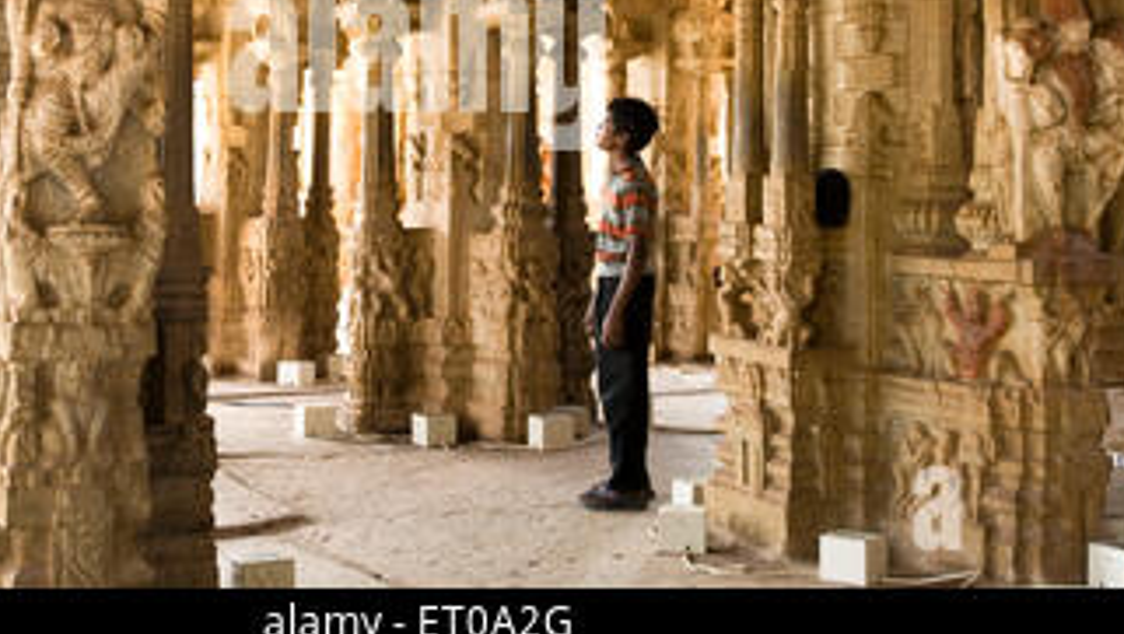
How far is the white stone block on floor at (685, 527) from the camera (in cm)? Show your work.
Edge pixels: (657, 530), (708, 530)
Actual size: about 23.5 cm
Apparent size = 708 - 657 = 51 px
Focal length: about 1650 px
Depth = focal length * actual size / apparent size = 1650 * 23.5 / 51 = 760.3 cm
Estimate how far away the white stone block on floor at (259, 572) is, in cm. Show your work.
Edge pixels: (221, 570), (296, 570)
Actual size: about 29.3 cm
Apparent size = 296 - 221 = 75 px
Depth = focal length * actual size / apparent size = 1650 * 29.3 / 75 = 644.6 cm
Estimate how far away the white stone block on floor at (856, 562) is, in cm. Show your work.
Edge pixels: (817, 559), (887, 559)
Actual size: about 30.8 cm
Apparent size = 887 - 817 = 70 px
Depth = focal length * actual size / apparent size = 1650 * 30.8 / 70 = 726.0 cm
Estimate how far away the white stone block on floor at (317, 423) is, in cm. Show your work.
Edge pixels: (293, 421), (341, 421)
Actual size: about 31.4 cm
Apparent size = 341 - 293 = 48 px
Depth = focal length * actual size / apparent size = 1650 * 31.4 / 48 = 1079.4 cm
